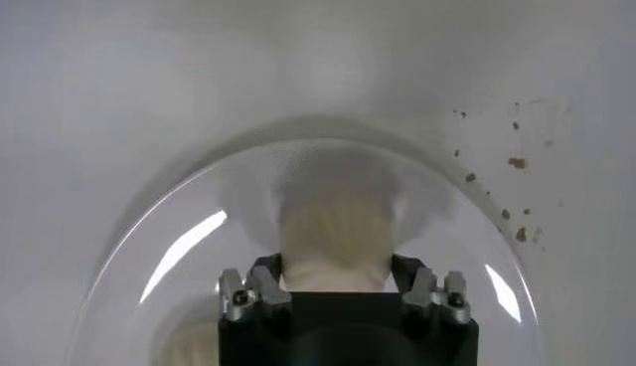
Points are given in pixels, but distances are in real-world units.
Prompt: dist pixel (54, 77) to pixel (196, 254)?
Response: About 16.4 cm apart.

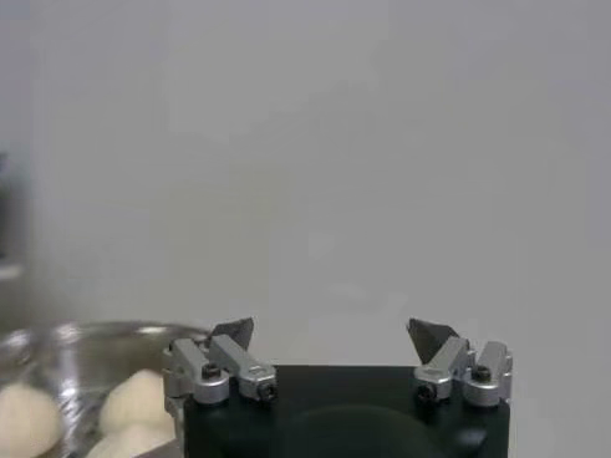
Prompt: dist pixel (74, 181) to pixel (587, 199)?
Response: About 95.1 cm apart.

